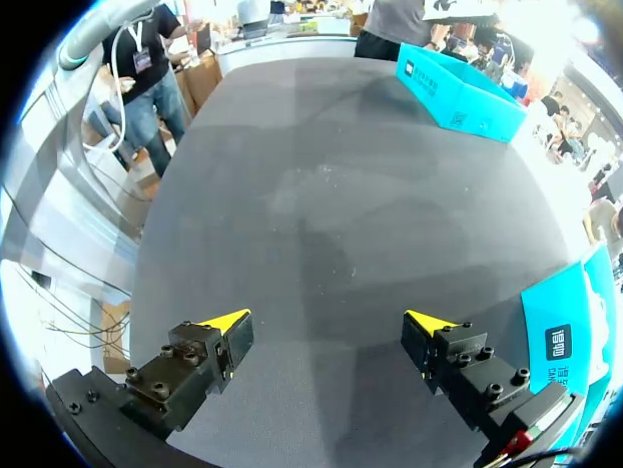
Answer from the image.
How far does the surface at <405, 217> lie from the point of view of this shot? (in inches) Its depth is about 11.2 in.
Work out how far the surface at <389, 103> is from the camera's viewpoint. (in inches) The camera is 17.5 in from the surface at <389, 103>.
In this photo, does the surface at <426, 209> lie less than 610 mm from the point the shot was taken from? Yes
